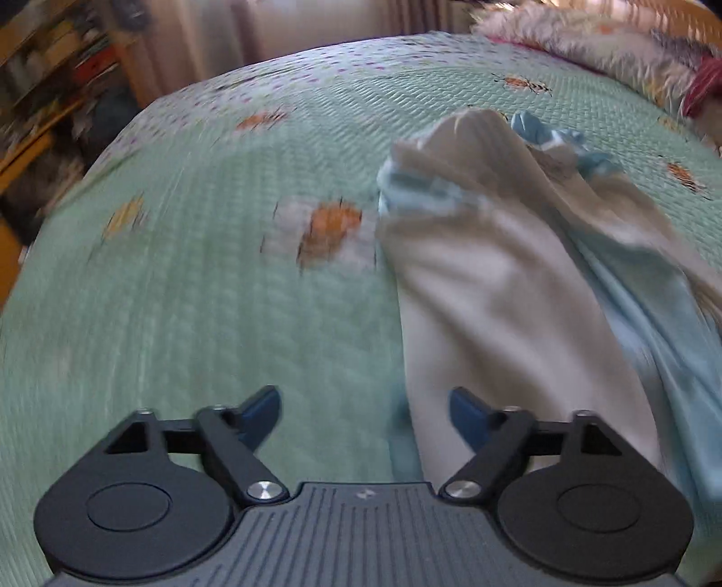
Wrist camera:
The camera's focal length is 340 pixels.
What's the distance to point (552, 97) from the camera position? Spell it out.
Five hundred twenty-nine millimetres
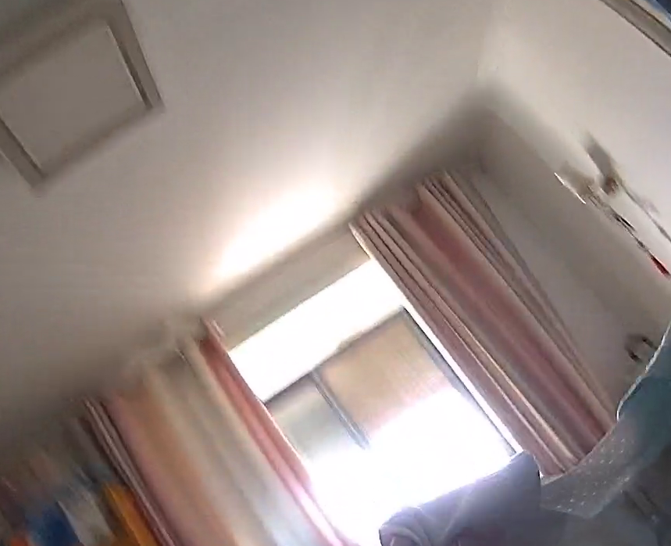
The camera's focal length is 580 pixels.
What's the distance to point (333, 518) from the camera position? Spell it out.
Two thousand four hundred fifty-eight millimetres
